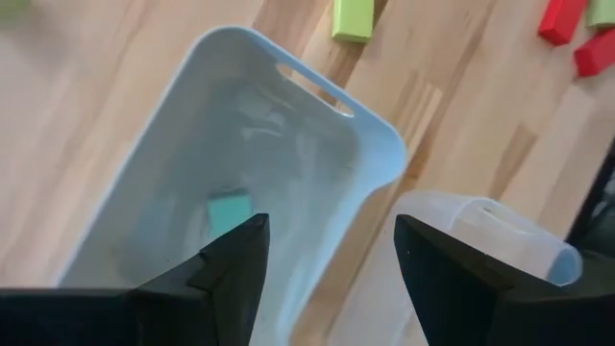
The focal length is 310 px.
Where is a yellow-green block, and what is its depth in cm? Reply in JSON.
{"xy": [353, 19], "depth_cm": 23.6}
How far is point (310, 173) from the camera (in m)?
0.26
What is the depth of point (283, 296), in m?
0.26
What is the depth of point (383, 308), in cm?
29.2
